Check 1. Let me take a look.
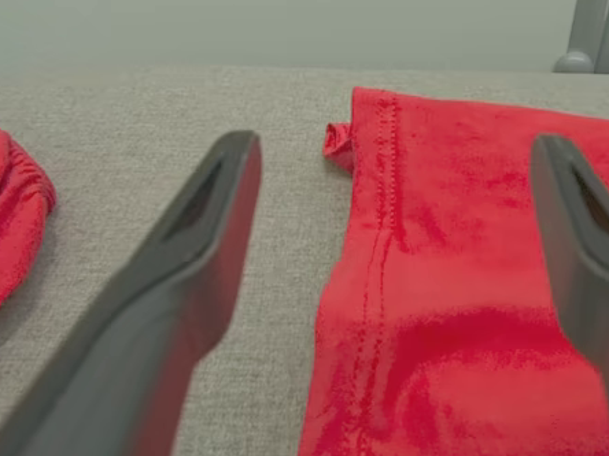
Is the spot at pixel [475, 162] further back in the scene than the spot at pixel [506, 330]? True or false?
true
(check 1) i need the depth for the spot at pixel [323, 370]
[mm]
179
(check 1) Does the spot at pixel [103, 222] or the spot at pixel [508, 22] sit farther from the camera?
spot at pixel [508, 22]
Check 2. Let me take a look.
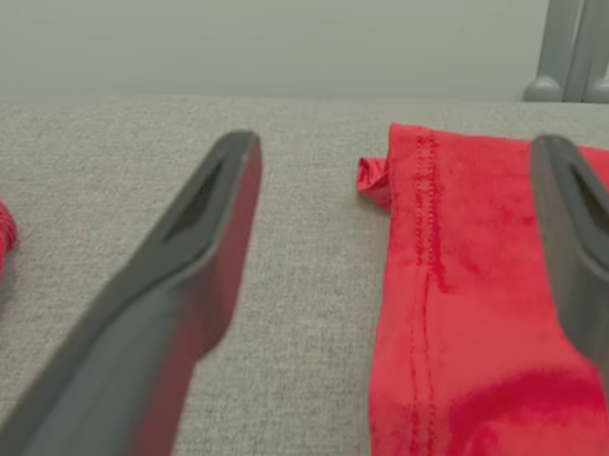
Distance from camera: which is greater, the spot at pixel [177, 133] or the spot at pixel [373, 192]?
spot at pixel [177, 133]
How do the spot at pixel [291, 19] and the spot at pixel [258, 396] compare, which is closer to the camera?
spot at pixel [258, 396]
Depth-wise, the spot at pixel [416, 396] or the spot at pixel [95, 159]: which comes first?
spot at pixel [416, 396]
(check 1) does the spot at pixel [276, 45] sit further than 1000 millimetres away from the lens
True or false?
false
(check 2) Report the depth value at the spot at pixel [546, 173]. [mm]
97
